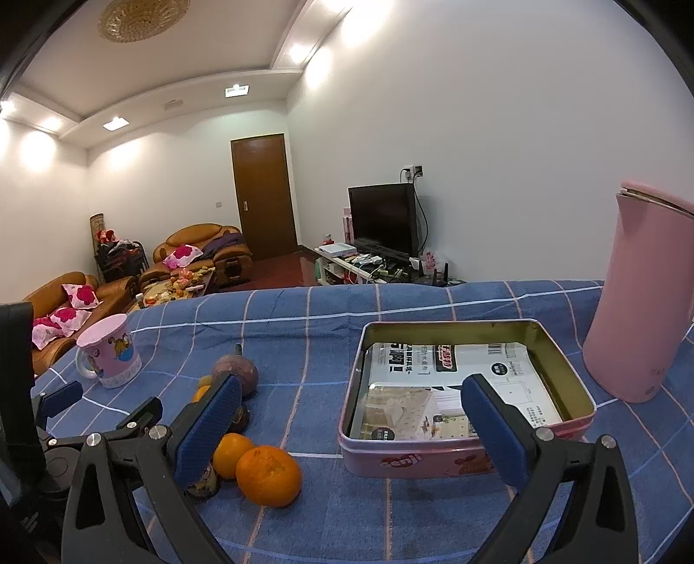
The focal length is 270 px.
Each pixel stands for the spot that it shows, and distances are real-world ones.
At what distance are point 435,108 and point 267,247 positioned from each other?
3634mm

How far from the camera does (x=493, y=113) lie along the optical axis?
2.917 feet

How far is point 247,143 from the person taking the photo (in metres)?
3.58

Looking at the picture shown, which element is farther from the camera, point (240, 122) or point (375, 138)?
point (240, 122)

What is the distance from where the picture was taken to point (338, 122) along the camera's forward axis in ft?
7.35

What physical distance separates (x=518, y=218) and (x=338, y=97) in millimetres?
2156

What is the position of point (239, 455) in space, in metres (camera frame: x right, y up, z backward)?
(-0.085, -0.120, -0.165)

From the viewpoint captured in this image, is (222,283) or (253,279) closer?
(222,283)

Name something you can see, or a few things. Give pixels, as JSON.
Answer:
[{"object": "tall pink kettle", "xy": [642, 299]}, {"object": "tin", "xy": [459, 396]}]

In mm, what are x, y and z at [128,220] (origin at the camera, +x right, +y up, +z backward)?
(-3521, 1243, -2992)

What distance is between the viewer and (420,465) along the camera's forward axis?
152 mm

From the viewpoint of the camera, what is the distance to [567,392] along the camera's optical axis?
0.566ft

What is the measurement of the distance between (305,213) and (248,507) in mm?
4105

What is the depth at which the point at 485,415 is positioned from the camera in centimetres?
7.9

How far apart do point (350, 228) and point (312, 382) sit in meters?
2.18

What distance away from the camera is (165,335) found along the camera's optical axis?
1.174ft

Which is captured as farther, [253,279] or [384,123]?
[253,279]

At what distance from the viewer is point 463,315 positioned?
30.0 cm
